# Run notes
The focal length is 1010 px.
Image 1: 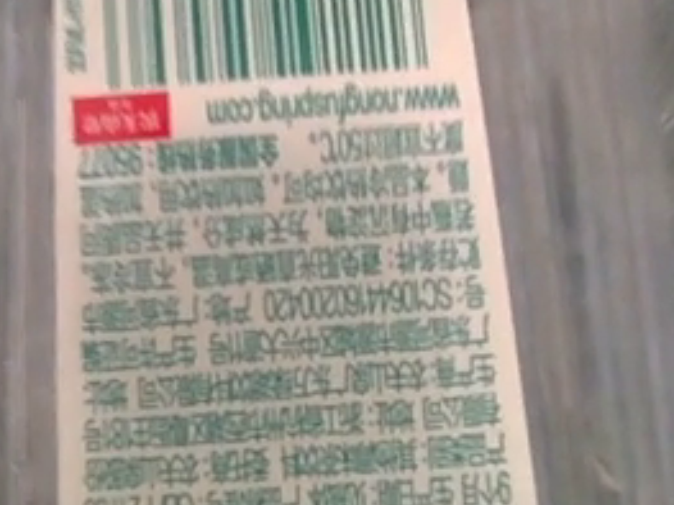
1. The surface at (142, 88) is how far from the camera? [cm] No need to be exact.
Roughly 6 cm.
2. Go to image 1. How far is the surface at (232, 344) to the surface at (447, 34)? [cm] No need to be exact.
Roughly 2 cm.
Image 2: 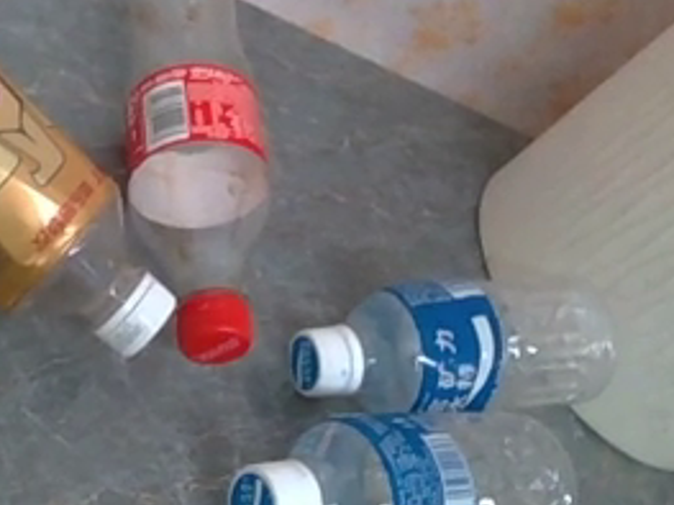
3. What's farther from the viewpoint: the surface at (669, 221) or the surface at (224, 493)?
The surface at (669, 221).
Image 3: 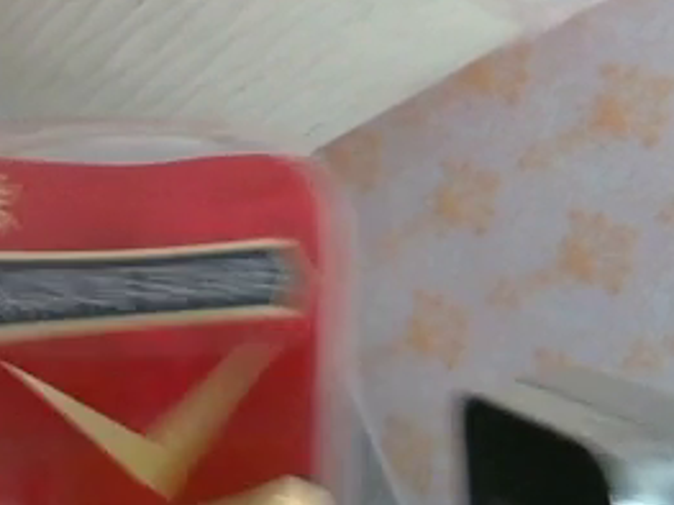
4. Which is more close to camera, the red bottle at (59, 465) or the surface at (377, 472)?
The red bottle at (59, 465).
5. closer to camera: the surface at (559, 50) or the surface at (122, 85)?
The surface at (122, 85).
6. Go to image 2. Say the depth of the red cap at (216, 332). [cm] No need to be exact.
Roughly 39 cm.
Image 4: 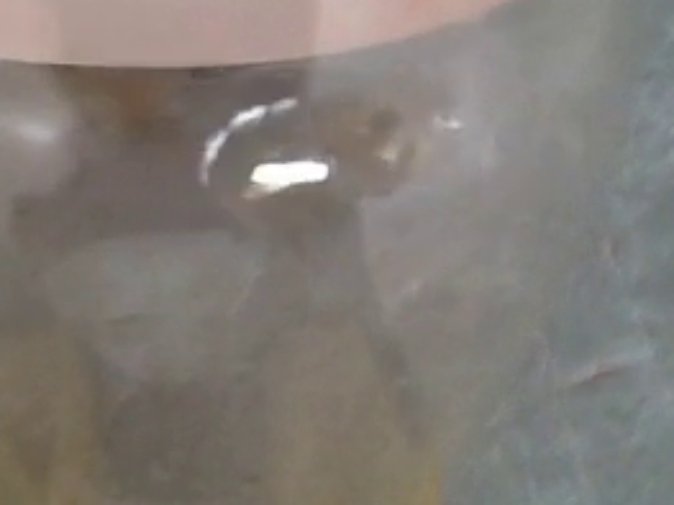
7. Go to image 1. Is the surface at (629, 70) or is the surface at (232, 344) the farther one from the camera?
The surface at (629, 70).
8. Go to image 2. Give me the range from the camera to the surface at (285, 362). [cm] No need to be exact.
Roughly 47 cm.
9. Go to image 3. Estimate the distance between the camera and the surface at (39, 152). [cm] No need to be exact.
Roughly 9 cm.
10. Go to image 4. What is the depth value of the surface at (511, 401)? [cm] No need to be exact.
Roughly 11 cm.
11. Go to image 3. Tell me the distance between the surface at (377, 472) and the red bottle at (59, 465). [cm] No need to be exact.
Roughly 58 cm.
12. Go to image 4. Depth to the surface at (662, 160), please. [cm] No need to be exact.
Roughly 12 cm.
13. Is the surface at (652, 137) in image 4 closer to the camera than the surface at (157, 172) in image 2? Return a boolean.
True
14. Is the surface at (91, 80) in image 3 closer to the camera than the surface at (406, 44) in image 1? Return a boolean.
False
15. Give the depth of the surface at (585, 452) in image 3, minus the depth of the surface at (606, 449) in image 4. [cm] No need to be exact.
3 cm.
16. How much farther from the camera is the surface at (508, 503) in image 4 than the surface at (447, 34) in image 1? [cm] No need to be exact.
5 cm.
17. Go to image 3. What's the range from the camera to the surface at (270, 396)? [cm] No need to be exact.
Roughly 9 cm.
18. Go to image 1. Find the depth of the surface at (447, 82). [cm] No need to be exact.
Roughly 6 cm.
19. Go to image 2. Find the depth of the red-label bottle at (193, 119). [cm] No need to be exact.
Roughly 42 cm.
